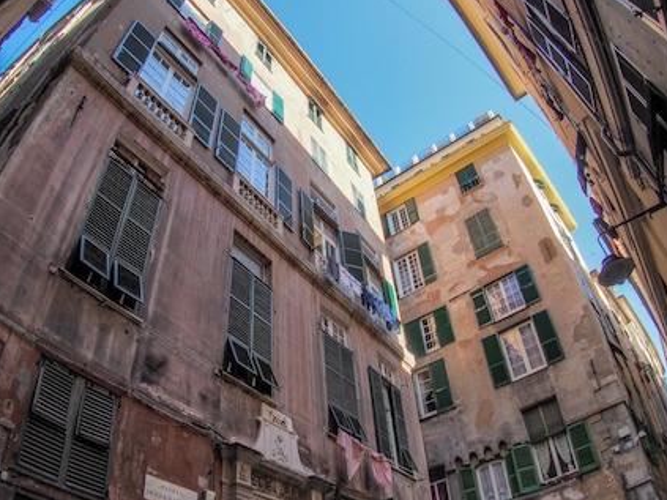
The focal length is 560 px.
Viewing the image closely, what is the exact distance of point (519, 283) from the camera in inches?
740

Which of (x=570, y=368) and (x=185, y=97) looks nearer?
(x=185, y=97)

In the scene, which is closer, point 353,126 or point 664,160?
point 664,160

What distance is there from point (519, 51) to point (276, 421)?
37.7 feet

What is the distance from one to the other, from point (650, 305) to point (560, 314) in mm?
4168

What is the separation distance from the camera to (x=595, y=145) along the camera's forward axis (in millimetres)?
11829

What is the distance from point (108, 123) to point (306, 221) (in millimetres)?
5341

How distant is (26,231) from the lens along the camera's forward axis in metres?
6.39

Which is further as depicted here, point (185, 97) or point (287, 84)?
point (287, 84)

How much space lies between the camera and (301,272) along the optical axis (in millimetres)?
11801

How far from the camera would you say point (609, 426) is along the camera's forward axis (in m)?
14.9

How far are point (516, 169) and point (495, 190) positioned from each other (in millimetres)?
1130

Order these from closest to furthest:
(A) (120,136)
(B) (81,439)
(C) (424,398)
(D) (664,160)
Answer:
1. (B) (81,439)
2. (D) (664,160)
3. (A) (120,136)
4. (C) (424,398)

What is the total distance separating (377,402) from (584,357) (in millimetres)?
7640

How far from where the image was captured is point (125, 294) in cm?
713

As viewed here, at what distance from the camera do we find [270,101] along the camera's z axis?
1484 centimetres

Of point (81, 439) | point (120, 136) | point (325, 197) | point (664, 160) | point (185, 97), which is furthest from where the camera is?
point (325, 197)

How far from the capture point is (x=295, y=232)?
40.6 ft

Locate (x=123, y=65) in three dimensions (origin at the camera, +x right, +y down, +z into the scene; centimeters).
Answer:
(-355, -312, 965)

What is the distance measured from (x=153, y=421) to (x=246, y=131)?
7666 mm

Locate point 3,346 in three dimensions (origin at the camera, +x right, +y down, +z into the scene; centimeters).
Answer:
(-326, 95, 556)

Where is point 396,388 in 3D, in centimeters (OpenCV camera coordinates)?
(152, 334, 1342)

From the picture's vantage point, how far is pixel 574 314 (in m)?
17.1
